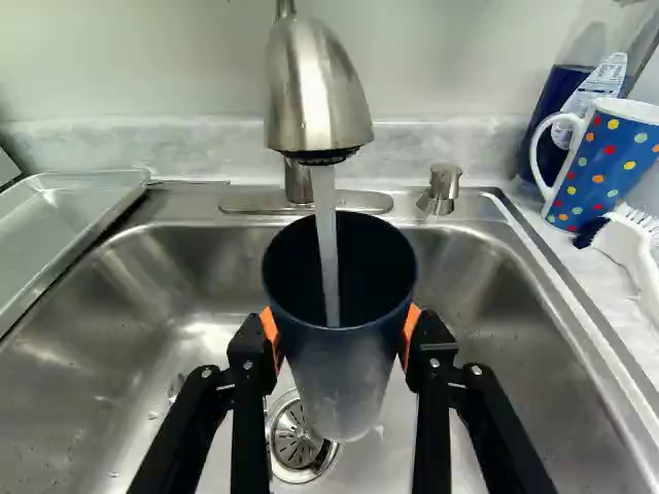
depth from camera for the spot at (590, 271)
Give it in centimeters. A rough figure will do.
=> Maybe 28 cm.
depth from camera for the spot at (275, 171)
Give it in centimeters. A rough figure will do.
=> Maybe 42 cm.
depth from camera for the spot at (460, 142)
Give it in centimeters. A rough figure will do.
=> Maybe 38 cm.
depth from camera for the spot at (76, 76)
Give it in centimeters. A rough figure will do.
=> Maybe 35 cm.
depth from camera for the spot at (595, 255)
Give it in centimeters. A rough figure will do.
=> Maybe 30 cm.
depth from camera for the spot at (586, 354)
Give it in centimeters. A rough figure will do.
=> Maybe 22 cm.
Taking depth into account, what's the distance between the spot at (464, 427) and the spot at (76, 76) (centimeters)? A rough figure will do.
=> They're about 77 cm apart.
